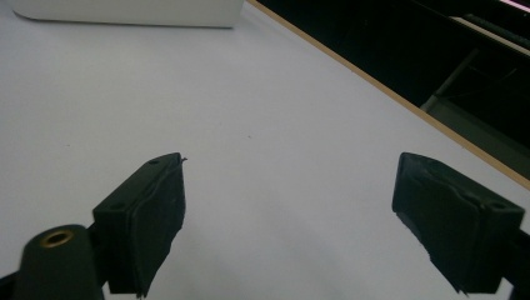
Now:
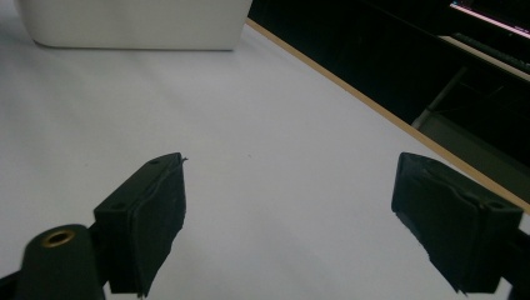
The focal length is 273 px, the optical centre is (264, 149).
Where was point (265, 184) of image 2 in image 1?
[267, 168]
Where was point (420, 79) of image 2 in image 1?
[427, 63]
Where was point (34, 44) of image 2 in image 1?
[15, 17]
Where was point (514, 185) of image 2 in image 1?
[521, 172]
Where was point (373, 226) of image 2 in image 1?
[383, 214]
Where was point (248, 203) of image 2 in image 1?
[248, 188]
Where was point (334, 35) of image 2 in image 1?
[339, 17]
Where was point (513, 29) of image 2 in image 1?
[528, 9]
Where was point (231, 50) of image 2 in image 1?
[231, 28]
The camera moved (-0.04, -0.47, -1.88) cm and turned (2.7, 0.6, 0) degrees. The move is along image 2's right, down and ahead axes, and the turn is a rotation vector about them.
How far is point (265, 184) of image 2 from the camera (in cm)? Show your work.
Match in image 1: (267, 168)
Lens distortion: small
With the camera's turn undone = (267, 168) rotated by (-2.7, -0.6, 0) degrees = (264, 181)
Shift in y = 181 - 184 = -3 px, too small to triangulate
Estimated depth ~ 24.1 cm
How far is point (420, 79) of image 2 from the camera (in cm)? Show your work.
Match in image 1: (427, 63)
Lens distortion: small
With the camera's turn undone = (427, 63) rotated by (-2.7, -0.6, 0) degrees = (421, 77)
Shift in y = 77 - 79 = -2 px, too small to triangulate
Estimated depth ~ 170.6 cm
